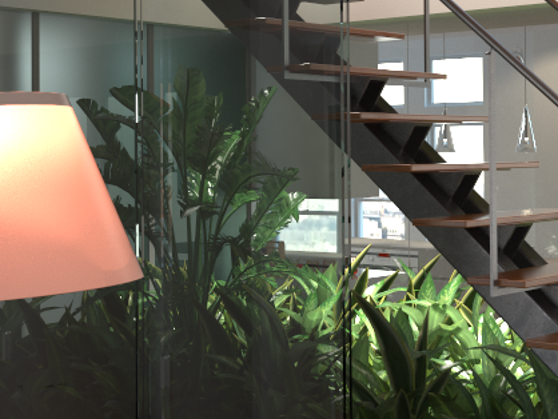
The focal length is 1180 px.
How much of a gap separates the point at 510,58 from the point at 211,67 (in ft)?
3.32

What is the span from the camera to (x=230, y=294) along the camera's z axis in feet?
12.5

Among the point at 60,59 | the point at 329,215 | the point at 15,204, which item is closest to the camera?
the point at 15,204

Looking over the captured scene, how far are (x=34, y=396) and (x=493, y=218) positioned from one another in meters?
2.01

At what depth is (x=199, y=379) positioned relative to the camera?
3919mm

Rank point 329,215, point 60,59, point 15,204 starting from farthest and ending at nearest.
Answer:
1. point 60,59
2. point 329,215
3. point 15,204

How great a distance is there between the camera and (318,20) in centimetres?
351

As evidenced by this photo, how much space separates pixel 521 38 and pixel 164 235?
2.61 metres

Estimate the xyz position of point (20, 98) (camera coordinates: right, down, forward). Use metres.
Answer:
(-0.31, -0.13, 1.44)

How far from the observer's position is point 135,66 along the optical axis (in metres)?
4.09

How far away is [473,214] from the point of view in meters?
3.84

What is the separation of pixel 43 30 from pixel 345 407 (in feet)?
6.15

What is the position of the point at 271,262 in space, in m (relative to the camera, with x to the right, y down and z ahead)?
(-0.02, 0.16, 3.68)

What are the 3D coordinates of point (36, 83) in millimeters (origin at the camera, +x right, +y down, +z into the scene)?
(-897, -471, 4456)

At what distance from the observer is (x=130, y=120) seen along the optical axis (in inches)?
162

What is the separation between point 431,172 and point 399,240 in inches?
98.4

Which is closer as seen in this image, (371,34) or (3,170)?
(3,170)

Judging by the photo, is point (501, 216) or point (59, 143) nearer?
point (59, 143)

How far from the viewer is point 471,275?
3.77 m

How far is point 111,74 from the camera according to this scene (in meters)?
4.16

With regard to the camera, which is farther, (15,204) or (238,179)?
(238,179)

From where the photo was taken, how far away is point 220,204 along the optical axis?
12.5 ft

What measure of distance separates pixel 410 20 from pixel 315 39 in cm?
290
